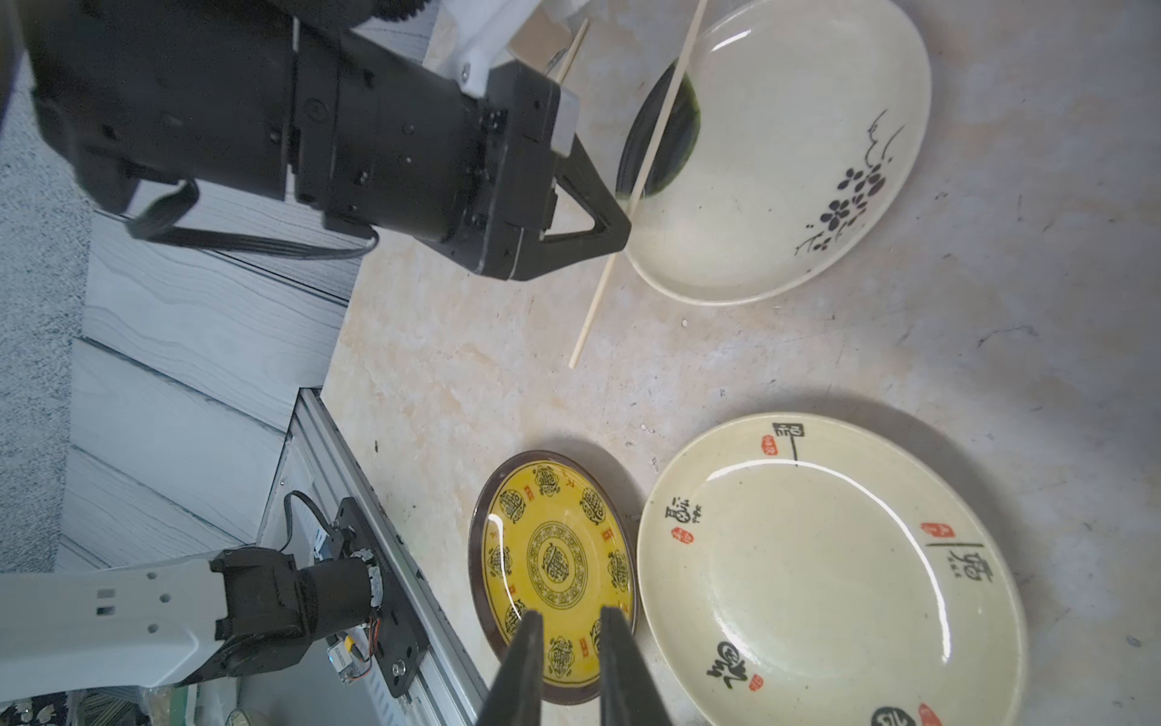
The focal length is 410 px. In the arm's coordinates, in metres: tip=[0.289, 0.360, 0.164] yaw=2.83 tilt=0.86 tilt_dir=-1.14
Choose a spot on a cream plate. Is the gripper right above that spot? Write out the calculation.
Cream plate: pixel (832, 601)
Going straight down, the gripper lands at: (751, 524)
Offset right in the image ≈ 0.033 m
Offset up in the image ≈ -0.028 m
Image right, in the arm's axes = (cos(yaw), sin(yaw)) = (cos(2.83), sin(2.83)) = (-0.952, 0.307)
Image up, in the arm's axes = (-sin(yaw), cos(yaw)) = (-0.307, -0.952)
Move = offset right * image right + offset up * image up = 0.033 * (-0.952, 0.307) + (-0.028) * (-0.307, -0.952) = (-0.023, 0.037) m
New position = tip + move = (0.289, 0.360) + (-0.023, 0.037) = (0.266, 0.397) m
Distance to move = sqrt((-0.023)^2 + 0.037^2) = 0.044 m
Lined up (within 0.02 m)? 0.044 >= 0.02, so no
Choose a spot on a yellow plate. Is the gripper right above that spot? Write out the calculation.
Yellow plate: pixel (550, 558)
Going straight down, the gripper lands at: (751, 524)
Offset right in the image ≈ -0.137 m
Offset up in the image ≈ -0.038 m
Image right, in the arm's axes = (cos(yaw), sin(yaw)) = (cos(2.83), sin(2.83)) = (-0.952, 0.307)
Image up, in the arm's axes = (-sin(yaw), cos(yaw)) = (-0.307, -0.952)
Move = offset right * image right + offset up * image up = -0.137 * (-0.952, 0.307) + (-0.038) * (-0.307, -0.952) = (0.142, -0.006) m
New position = tip + move = (0.289, 0.360) + (0.142, -0.006) = (0.431, 0.354) m
Distance to move = sqrt(0.142^2 + (-0.006)^2) = 0.142 m
Lined up (within 0.02 m)? 0.142 >= 0.02, so no
